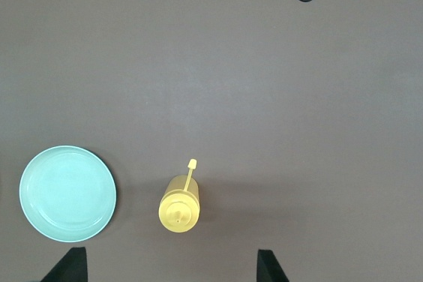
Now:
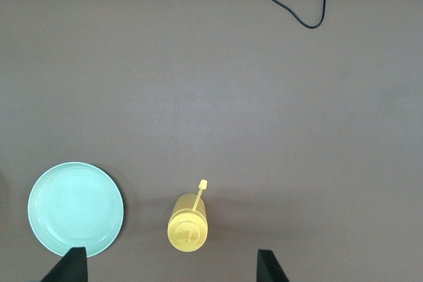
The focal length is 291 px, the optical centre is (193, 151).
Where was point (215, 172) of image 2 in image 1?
[208, 154]
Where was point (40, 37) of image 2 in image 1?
[24, 17]
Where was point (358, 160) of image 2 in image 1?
[353, 138]
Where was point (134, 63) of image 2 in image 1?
[122, 42]
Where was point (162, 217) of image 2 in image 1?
[155, 199]
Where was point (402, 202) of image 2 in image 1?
[396, 180]
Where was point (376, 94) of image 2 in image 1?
[372, 69]
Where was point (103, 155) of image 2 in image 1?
[93, 138]
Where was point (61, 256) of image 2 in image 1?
[55, 240]
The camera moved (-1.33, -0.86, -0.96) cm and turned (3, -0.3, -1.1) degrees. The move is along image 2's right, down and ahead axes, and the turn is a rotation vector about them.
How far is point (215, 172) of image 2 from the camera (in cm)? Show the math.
Same point in image 1: (208, 154)
Lens distortion: small
Corrected for the turn = (208, 154) rotated by (-3, 0.3, 1.1) degrees = (209, 170)
Shift in x = 209 - 215 = -6 px, too small to triangulate
Depth by eye ≈ 60.3 cm
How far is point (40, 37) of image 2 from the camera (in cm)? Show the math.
Same point in image 1: (24, 17)
Lens distortion: small
Corrected for the turn = (24, 17) rotated by (-3, 0.3, 1.1) degrees = (32, 32)
Shift in x = 32 - 40 = -8 px, too small to triangulate
Depth by eye ≈ 60.7 cm
